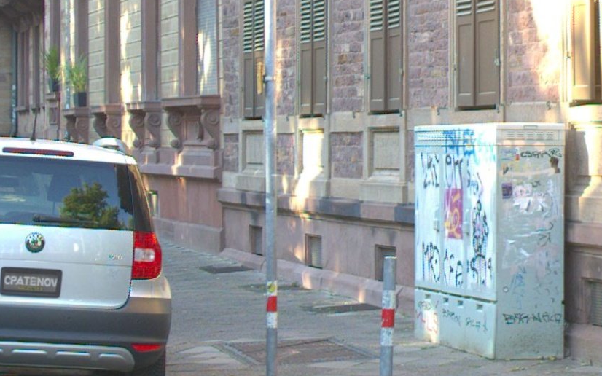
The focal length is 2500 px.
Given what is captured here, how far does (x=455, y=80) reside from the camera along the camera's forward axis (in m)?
20.7

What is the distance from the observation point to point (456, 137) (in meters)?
18.5

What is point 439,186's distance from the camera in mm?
21120

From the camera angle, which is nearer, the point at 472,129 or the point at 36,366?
the point at 36,366

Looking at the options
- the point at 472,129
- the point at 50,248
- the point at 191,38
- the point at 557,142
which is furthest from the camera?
the point at 191,38

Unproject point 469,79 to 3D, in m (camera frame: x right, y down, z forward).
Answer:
(1.36, -0.87, 20.14)

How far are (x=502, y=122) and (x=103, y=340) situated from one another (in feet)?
18.3

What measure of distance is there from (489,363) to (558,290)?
706 mm

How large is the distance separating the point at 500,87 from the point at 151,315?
5.46 metres

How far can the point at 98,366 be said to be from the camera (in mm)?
14672

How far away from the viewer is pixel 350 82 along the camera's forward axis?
24.3 metres

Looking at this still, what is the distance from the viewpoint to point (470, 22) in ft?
66.1

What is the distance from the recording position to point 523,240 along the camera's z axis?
16984 mm

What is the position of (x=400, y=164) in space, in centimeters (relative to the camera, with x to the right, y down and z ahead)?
(90, -21, 2252)

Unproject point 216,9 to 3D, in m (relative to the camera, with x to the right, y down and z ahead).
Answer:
(-1.08, -2.26, 31.85)

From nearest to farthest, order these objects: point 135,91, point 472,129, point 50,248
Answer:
1. point 50,248
2. point 472,129
3. point 135,91

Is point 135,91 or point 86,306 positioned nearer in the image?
point 86,306

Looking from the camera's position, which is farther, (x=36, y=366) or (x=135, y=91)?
(x=135, y=91)

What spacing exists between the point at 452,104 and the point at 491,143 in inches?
127

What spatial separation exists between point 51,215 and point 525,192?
3837 millimetres

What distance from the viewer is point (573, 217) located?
56.0 ft

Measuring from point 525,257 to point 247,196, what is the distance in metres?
12.0

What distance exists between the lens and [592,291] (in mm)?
17231
